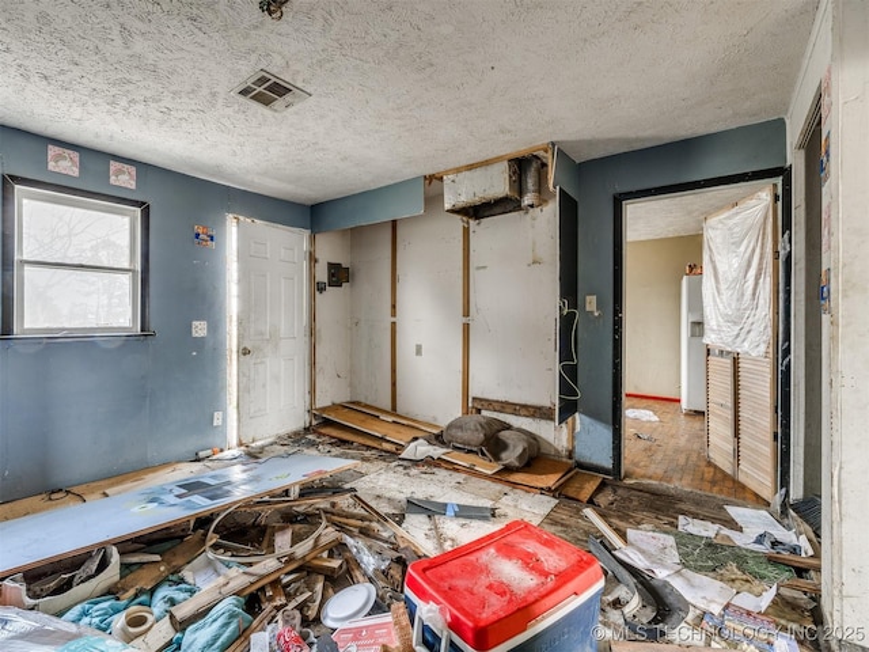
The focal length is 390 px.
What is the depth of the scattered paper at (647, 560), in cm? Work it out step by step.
Edge pixels: (613, 550), (674, 573)
Physical size ≈ 34.3 cm
Apparent size = sqrt((674 - 613)^2 + (573 - 550)^2) = 65 px
Distance from the camera = focal length * physical size / apparent size = 390 * 34.3 / 65 = 205.8 cm
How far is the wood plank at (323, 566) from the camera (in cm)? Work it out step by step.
Edge pixels: (304, 564), (342, 569)
Physical size ≈ 20.1 cm
Apparent size = sqrt((342 - 304)^2 + (569 - 564)^2) = 38 px
Distance from the camera = focal length * physical size / apparent size = 390 * 20.1 / 38 = 206.3 cm
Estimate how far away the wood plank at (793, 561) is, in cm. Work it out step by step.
Edge pixels: (767, 558), (821, 564)
Physical size ≈ 27.5 cm
Apparent size = sqrt((821 - 767)^2 + (564 - 558)^2) = 54 px
Distance from the camera = focal length * physical size / apparent size = 390 * 27.5 / 54 = 198.6 cm
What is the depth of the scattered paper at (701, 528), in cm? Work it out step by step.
Edge pixels: (677, 522), (718, 533)
Physical size ≈ 26.8 cm
Apparent size = sqrt((718 - 677)^2 + (533 - 522)^2) = 42 px
Distance from the camera = focal length * physical size / apparent size = 390 * 26.8 / 42 = 248.9 cm
